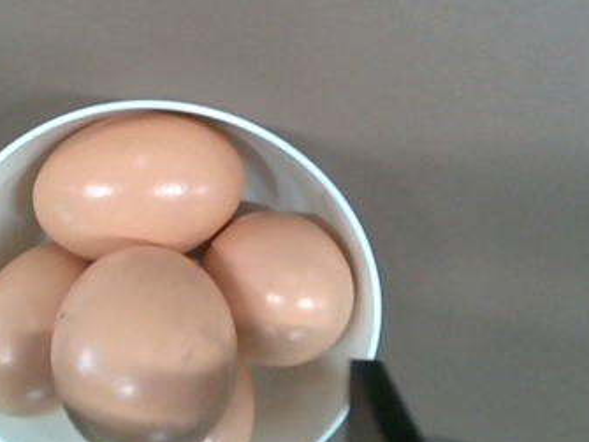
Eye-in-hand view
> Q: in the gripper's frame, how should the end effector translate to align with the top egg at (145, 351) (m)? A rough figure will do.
left by 0.01 and up by 0.01
